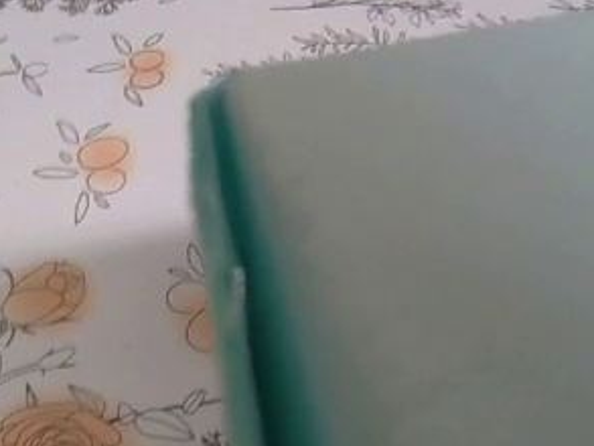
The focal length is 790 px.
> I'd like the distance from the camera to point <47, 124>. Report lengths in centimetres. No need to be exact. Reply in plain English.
The distance between the lens and point <47, 124> is 21 cm.
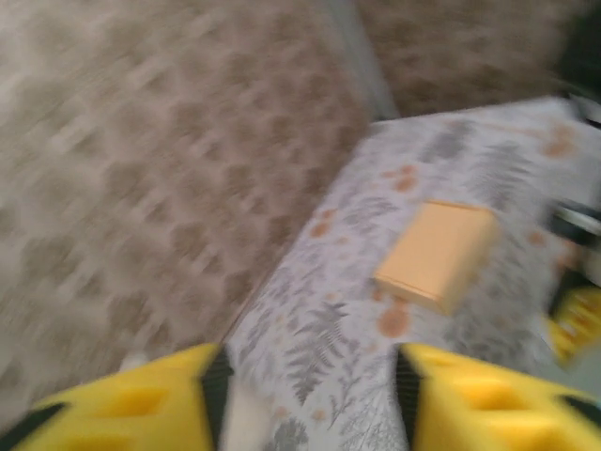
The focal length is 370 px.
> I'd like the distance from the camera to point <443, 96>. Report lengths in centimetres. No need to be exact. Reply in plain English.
The distance between the lens and point <443, 96> is 82 cm.
